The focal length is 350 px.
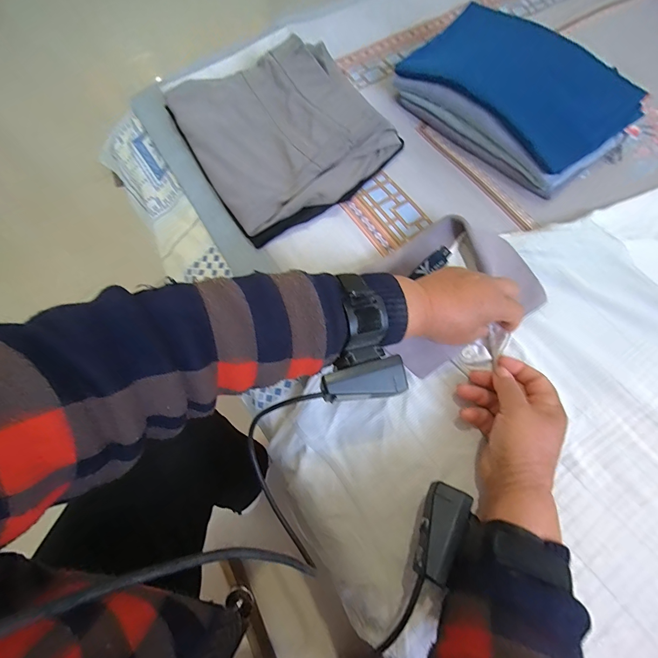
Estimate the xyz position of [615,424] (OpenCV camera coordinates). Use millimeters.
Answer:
(282, 94, 343)

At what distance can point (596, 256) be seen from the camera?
39.6cm

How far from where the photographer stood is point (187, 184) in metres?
0.48

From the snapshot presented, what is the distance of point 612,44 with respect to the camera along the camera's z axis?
55.9 centimetres

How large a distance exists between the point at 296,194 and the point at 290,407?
256 mm

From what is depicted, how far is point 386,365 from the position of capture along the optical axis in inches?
11.40

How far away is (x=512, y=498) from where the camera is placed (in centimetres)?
27.1

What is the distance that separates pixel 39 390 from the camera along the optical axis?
0.526 ft

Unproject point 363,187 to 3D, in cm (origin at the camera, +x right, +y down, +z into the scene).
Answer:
(4.4, -18.2, 44.7)

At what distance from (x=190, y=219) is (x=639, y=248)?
55.0cm

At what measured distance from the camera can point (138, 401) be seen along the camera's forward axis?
0.20m

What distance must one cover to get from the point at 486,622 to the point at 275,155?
1.614 ft

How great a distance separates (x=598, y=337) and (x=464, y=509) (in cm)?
24.5

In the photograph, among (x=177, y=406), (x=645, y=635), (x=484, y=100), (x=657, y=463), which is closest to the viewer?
(x=177, y=406)

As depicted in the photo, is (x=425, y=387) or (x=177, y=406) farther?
(x=425, y=387)

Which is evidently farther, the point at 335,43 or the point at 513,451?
the point at 335,43

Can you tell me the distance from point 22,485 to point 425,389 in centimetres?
31.4

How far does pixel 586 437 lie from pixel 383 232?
0.30 metres

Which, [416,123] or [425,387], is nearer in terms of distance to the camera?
[425,387]

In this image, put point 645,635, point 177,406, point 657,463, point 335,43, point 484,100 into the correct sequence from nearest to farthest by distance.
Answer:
point 177,406, point 645,635, point 657,463, point 484,100, point 335,43

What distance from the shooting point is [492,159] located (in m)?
0.47

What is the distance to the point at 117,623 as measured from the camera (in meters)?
0.19

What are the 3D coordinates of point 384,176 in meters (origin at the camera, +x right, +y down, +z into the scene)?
(0.074, -0.202, 0.462)
